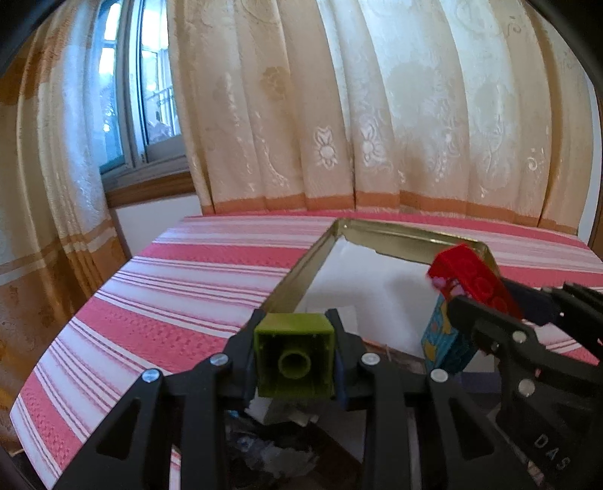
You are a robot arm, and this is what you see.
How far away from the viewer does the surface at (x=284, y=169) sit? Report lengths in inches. 16.5 in
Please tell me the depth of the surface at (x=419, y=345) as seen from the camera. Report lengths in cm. 16.3 cm
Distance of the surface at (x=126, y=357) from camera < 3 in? No
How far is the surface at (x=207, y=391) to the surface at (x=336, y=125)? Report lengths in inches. 16.0 in
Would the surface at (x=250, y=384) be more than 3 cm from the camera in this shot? Yes
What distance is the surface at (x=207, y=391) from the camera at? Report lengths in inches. 2.4 in
